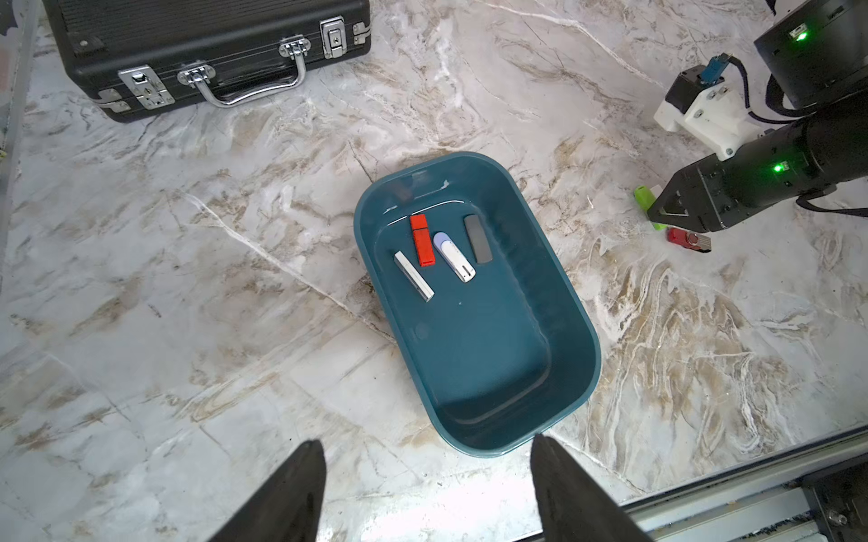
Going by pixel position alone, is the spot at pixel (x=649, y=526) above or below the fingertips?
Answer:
below
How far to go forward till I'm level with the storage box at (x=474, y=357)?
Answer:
approx. 17.9 cm
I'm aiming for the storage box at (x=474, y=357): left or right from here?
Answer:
right
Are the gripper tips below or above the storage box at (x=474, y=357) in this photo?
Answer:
below
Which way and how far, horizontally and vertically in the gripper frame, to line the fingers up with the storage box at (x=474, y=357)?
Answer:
4.6 cm right, 11.8 cm down
